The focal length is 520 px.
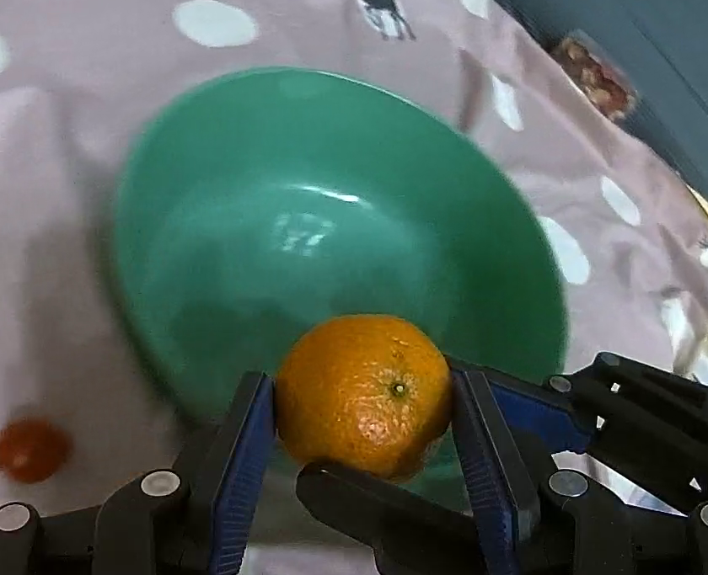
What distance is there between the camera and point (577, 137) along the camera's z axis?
22.92 inches

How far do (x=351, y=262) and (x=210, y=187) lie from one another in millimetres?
90

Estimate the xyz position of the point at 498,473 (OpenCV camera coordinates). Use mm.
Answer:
(24, 32, 83)

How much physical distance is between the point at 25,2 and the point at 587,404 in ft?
1.40

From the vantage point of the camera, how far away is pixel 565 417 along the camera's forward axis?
0.13 m

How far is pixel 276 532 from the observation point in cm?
17.8

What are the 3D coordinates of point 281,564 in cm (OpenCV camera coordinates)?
(-2.7, 10.4, 17.4)

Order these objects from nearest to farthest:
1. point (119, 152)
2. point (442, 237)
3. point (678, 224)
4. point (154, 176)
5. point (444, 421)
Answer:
point (444, 421) < point (154, 176) < point (119, 152) < point (442, 237) < point (678, 224)

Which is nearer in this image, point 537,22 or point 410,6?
point 410,6

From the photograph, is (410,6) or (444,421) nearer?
(444,421)

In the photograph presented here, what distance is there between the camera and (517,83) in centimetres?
58.9

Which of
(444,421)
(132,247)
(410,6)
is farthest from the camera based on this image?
(410,6)

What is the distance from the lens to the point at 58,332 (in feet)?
0.63

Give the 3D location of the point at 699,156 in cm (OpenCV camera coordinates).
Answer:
(46.6, -16.9, 56.9)

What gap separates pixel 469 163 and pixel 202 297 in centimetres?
16.3

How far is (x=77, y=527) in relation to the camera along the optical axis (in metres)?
0.07

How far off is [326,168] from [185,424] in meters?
0.18

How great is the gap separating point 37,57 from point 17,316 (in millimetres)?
191

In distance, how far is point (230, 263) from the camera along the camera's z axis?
0.26 m

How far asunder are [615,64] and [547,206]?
28.6 cm

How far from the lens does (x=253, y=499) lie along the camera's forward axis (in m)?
0.09

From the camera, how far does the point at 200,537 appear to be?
0.07 meters

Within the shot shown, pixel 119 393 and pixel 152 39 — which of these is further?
pixel 152 39
